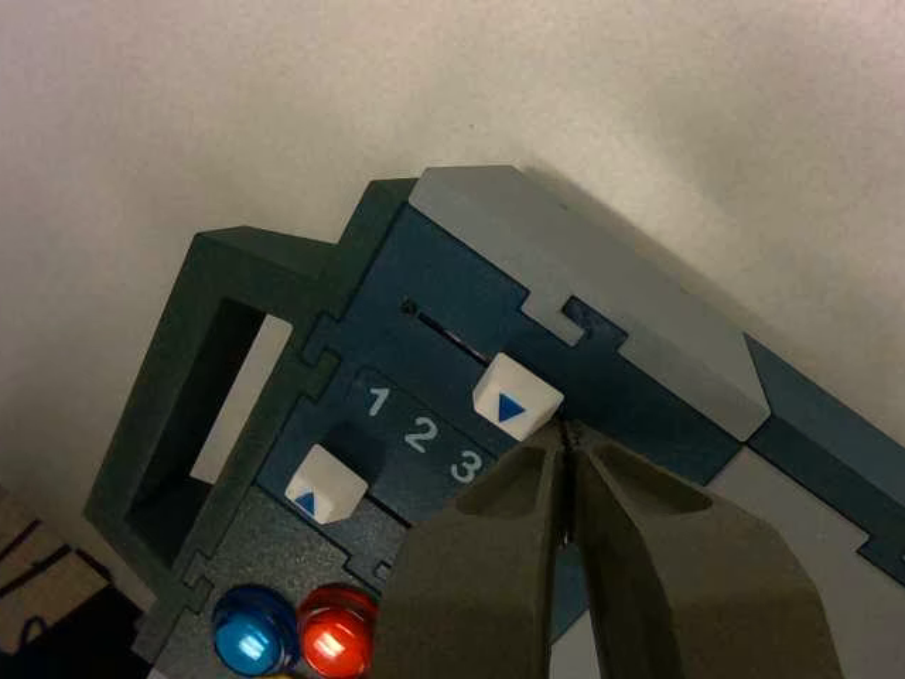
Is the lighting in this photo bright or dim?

Dim

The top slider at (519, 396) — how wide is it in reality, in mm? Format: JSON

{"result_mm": 18}

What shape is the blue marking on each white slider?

A triangle

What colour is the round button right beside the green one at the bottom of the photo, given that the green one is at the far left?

Red, and the far-left button is actually blue.

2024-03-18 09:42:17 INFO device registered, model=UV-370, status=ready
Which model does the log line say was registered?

The log line says the registered model was UV-370.

